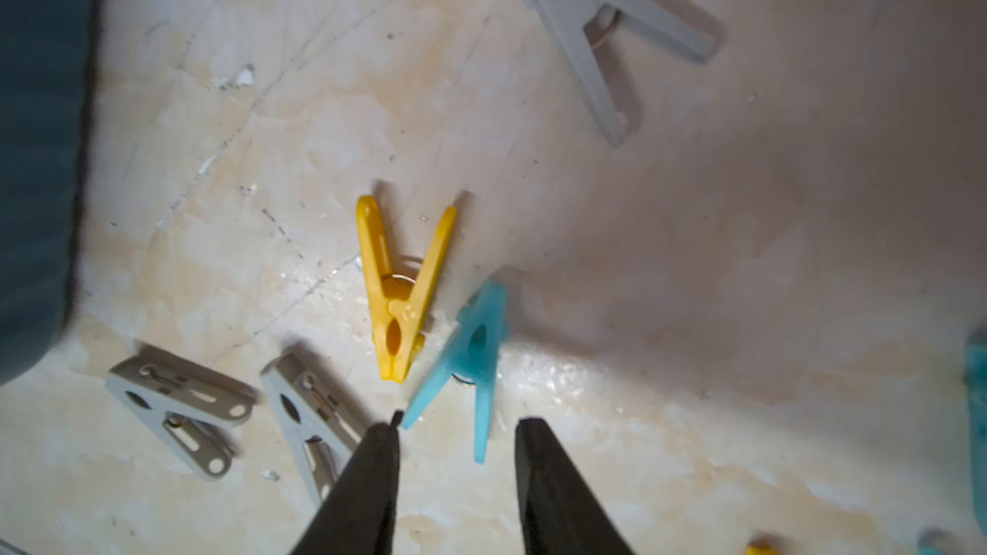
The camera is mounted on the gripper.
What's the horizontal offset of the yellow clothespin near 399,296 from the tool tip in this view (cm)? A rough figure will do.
The left/right gap between the gripper fingers and the yellow clothespin near 399,296 measures 2 cm to the left.
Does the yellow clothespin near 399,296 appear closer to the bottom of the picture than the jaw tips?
No.
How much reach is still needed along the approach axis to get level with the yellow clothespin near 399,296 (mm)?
Measured along the approach axis, the fingertips are short of the yellow clothespin near 399,296 by 39 mm.
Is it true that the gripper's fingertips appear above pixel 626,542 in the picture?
Yes.
